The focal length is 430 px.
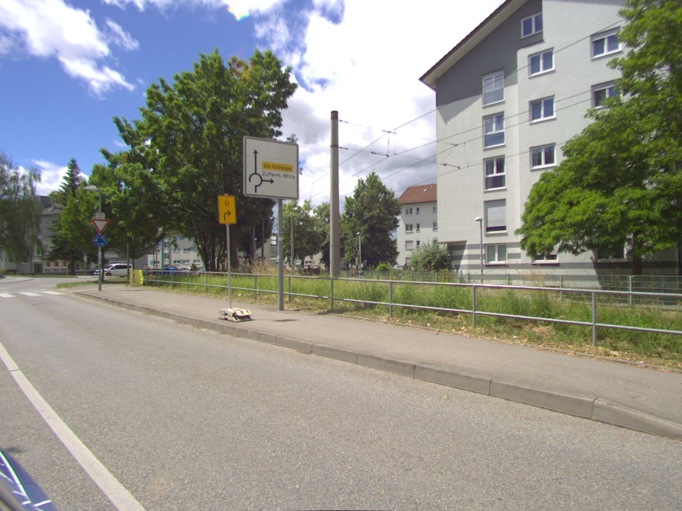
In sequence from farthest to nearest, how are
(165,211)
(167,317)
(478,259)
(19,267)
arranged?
(19,267) → (478,259) → (165,211) → (167,317)

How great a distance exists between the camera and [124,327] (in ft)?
32.1

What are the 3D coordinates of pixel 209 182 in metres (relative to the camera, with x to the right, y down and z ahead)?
(-6.64, -3.62, 21.60)

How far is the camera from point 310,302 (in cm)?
1236

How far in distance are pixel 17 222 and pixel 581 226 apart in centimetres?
6775

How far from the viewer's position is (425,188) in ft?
245

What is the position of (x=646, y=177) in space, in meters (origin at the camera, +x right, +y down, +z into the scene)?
(11.37, -2.82, 15.70)

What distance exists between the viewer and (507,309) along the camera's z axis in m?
8.07

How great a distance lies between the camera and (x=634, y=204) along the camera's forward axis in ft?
51.6

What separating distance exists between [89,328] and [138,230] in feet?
53.2

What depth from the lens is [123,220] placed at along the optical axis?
2420cm

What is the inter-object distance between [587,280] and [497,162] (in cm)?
893

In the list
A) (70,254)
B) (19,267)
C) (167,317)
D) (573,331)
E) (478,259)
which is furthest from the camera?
(19,267)

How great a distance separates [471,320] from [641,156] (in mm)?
12130

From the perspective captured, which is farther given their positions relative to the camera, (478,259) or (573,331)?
(478,259)

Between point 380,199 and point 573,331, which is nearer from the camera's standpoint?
point 573,331

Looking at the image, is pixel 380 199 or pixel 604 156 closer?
pixel 604 156

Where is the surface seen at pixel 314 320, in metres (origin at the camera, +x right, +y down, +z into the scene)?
(-0.59, 1.41, 9.51)

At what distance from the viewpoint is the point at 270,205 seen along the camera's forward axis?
2912cm

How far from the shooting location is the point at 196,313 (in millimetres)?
11228

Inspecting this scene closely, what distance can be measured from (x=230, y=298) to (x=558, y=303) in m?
10.8

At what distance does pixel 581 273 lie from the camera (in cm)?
2304

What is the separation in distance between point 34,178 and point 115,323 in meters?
65.8
